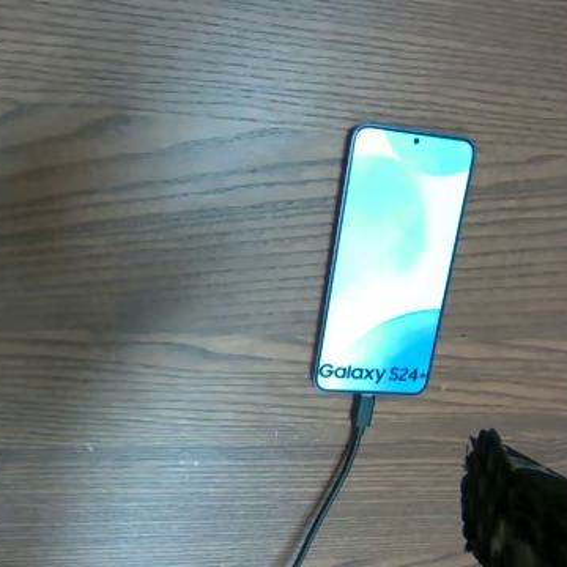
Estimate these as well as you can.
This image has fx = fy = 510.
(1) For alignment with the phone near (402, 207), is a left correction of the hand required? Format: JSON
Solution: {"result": false}
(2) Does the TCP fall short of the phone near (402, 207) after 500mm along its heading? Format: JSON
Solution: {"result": false}
